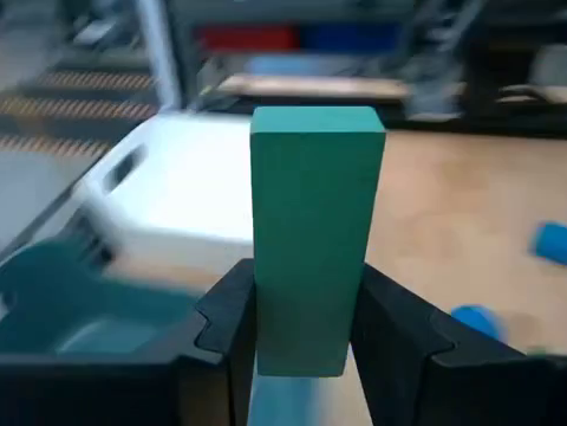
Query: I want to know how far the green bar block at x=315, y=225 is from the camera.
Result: 8.0 centimeters.
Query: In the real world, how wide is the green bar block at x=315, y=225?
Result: 2.4 centimeters.
